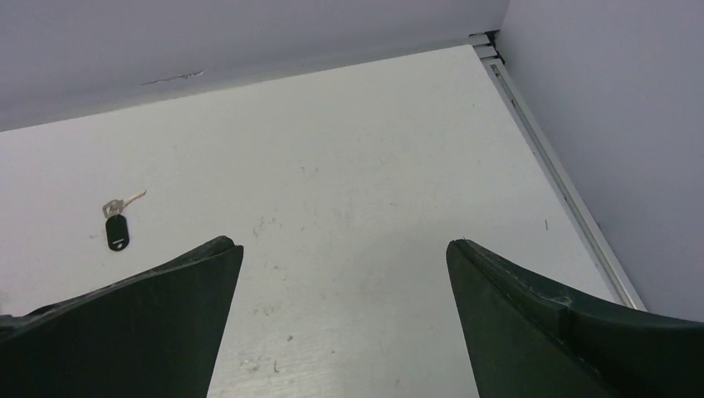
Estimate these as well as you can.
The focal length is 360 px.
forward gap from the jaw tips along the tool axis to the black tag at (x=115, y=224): 16.5 centimetres
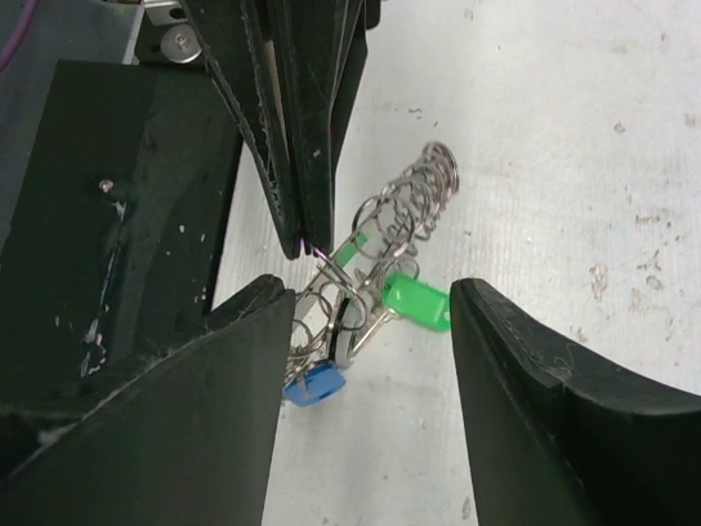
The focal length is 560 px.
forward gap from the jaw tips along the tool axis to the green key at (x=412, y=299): 8.9 centimetres
